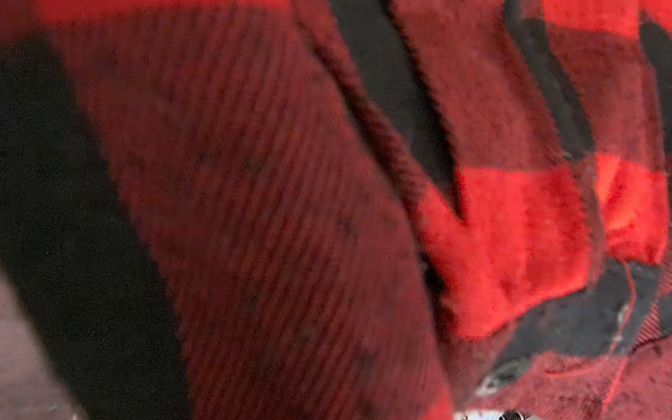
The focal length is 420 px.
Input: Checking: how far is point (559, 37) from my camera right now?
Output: about 3.7 inches
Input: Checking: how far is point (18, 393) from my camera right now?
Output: about 5.0 inches
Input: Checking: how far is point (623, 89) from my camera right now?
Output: about 3.7 inches
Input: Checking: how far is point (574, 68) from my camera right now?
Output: about 3.6 inches
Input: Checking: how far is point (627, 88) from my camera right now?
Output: about 3.7 inches
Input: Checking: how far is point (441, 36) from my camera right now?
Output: about 2.7 inches
